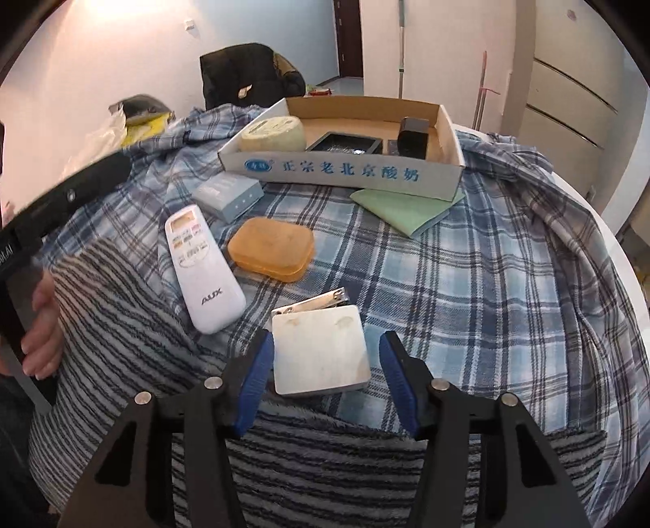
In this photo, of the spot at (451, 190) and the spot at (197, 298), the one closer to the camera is the spot at (197, 298).
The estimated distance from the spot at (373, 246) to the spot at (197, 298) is 134mm.
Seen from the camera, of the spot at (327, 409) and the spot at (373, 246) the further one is the spot at (373, 246).
